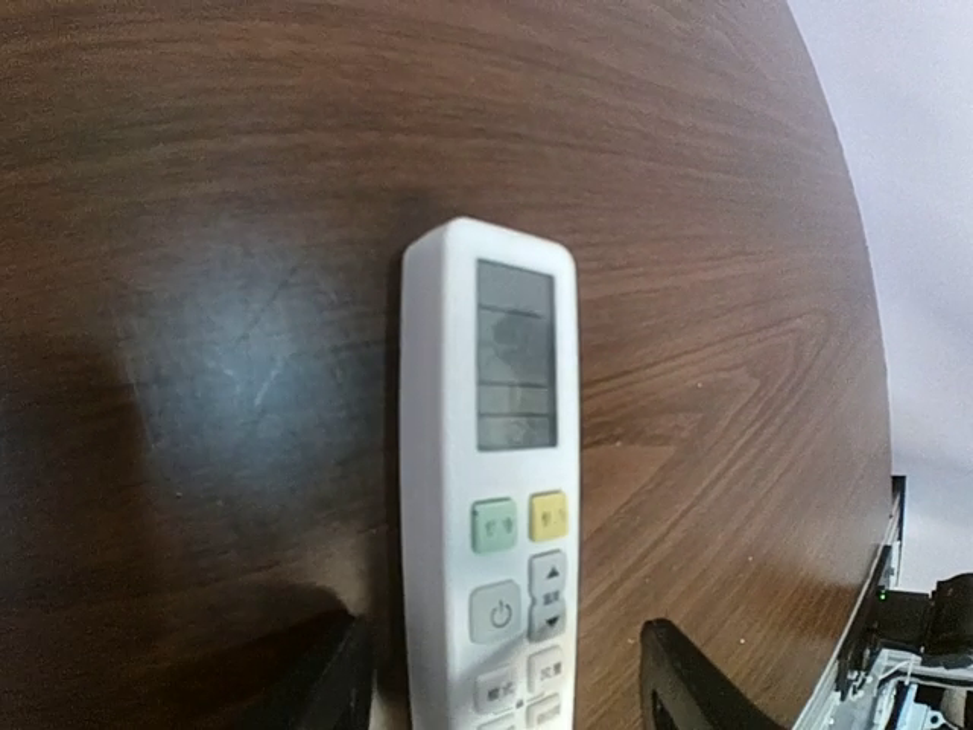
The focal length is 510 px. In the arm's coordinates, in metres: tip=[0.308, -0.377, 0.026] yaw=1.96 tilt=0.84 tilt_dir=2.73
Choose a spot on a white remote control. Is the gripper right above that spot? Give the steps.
White remote control: pixel (488, 388)
Where the gripper would land: (504, 645)
Offset right in the image: about -0.005 m
Offset up in the image: about 0.052 m
Image right, in the arm's axes = (cos(yaw), sin(yaw)) = (cos(1.96), sin(1.96)) = (-0.379, 0.925)
Image up, in the arm's axes = (-sin(yaw), cos(yaw)) = (-0.925, -0.379)
Move = offset right * image right + offset up * image up = -0.005 * (-0.379, 0.925) + 0.052 * (-0.925, -0.379) = (-0.046, -0.024) m
Goal = tip + move = (0.308, -0.377) + (-0.046, -0.024) = (0.262, -0.401) m
Distance to move = sqrt((-0.046)^2 + (-0.024)^2) = 0.052 m
Lined up (within 0.02 m)? 0.052 >= 0.02, so no
